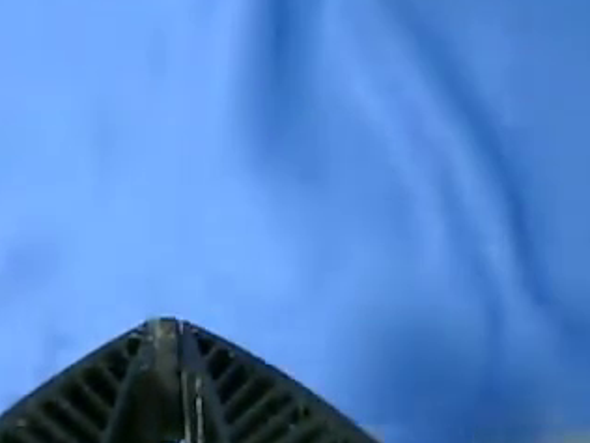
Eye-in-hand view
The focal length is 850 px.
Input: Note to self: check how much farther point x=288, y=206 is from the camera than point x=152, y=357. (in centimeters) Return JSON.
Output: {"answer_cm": 8.6}
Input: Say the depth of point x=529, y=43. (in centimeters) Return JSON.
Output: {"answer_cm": 20.5}
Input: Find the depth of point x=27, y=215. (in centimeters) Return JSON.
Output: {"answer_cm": 20.3}
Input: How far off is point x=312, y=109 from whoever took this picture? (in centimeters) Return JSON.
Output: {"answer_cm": 20.4}
